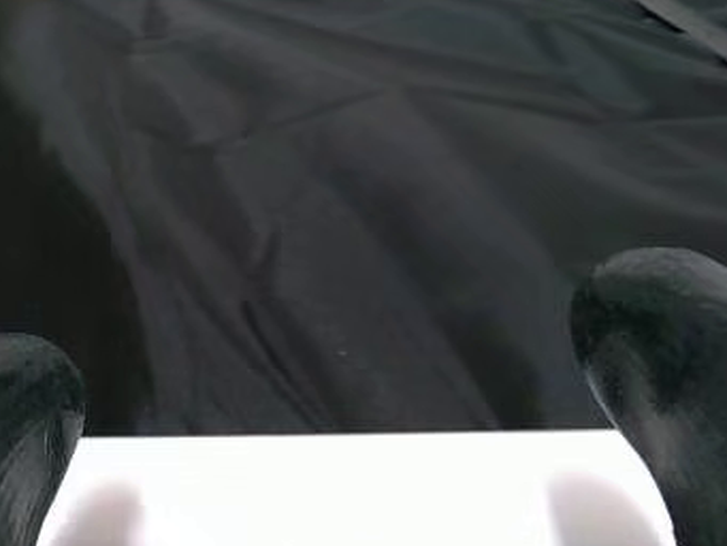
> How far is the spot at pixel (x=389, y=429) from where the picture was taken? Answer in a sentence.
The z-distance from the camera to the spot at pixel (x=389, y=429) is 200 mm.
> How far is the spot at pixel (x=666, y=62) from where the picture was taken? Answer in a sentence.
The z-distance from the camera to the spot at pixel (x=666, y=62) is 430 mm.
> How far is the spot at pixel (x=340, y=410) from where the picture was taken? Answer in a sentence.
The z-distance from the camera to the spot at pixel (x=340, y=410) is 204 mm.
> How far is the spot at pixel (x=148, y=175) from where the picture was taken? Answer in a sentence.
The z-distance from the camera to the spot at pixel (x=148, y=175) is 305 mm.
> How far is the spot at pixel (x=721, y=517) from where the picture was taken? Answer in a sentence.
The z-distance from the camera to the spot at pixel (x=721, y=517) is 81 mm.
> How far is the spot at pixel (x=220, y=448) from where the picture was taken? Answer in a sentence.
The z-distance from the camera to the spot at pixel (x=220, y=448) is 153 mm.
